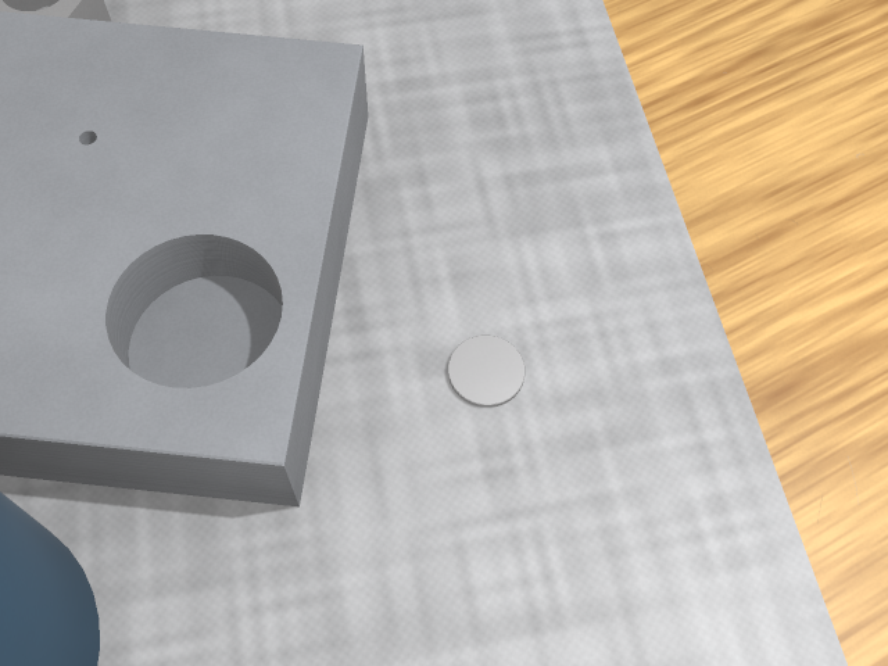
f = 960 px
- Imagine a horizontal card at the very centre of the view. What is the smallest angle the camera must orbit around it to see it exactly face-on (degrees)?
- 27°
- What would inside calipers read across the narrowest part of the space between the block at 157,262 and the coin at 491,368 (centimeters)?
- 3.3 centimetres
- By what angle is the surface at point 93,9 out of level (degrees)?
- 90°
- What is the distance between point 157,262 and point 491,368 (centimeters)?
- 8.9 centimetres
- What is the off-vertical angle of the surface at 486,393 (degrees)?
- 90°
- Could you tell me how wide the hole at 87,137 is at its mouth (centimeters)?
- 0.5 centimetres
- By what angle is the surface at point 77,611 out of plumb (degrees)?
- 0°
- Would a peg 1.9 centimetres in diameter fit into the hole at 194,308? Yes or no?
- yes
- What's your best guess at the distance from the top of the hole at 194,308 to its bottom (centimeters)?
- 2.0 centimetres
